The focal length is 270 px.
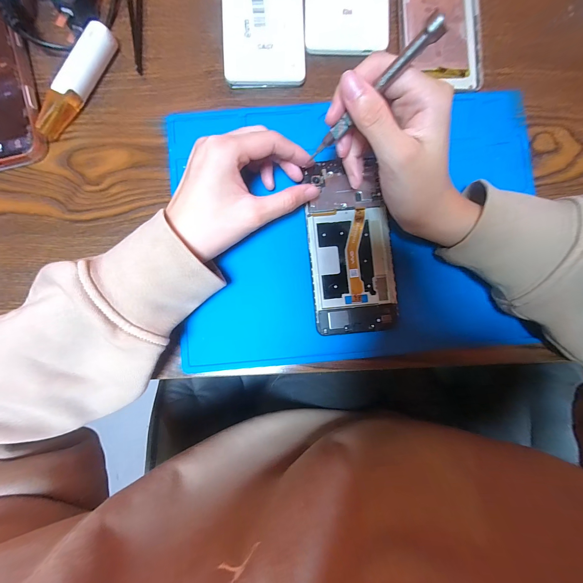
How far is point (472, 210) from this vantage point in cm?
18.7

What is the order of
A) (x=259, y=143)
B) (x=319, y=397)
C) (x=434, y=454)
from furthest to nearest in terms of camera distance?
(x=319, y=397)
(x=434, y=454)
(x=259, y=143)

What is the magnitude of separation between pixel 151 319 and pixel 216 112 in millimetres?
192

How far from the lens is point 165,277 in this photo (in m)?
0.177

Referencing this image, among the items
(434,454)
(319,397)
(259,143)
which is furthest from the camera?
(319,397)

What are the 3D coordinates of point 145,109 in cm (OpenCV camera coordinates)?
(-13.3, -16.5, 24.2)

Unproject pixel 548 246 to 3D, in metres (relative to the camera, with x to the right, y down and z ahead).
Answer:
(0.177, -0.031, 0.183)

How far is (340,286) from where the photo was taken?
0.754ft

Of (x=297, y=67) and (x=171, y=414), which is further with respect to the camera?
(x=171, y=414)

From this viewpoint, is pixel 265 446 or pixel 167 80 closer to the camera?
pixel 167 80

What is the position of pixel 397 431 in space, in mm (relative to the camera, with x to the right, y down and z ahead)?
(126, 167, 316)

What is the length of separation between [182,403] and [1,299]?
270 millimetres

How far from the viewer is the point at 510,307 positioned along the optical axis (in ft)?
0.685

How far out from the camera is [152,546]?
0.192 meters

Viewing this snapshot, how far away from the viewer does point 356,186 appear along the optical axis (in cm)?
21.2

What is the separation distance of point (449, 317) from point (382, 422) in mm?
189

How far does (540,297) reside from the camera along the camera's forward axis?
190mm

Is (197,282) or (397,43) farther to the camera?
(397,43)

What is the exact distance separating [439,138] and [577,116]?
0.205 metres

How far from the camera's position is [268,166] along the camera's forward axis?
0.222 m

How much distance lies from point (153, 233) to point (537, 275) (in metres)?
0.267

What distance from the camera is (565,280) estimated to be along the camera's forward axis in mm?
181

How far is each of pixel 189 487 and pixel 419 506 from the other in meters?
0.202
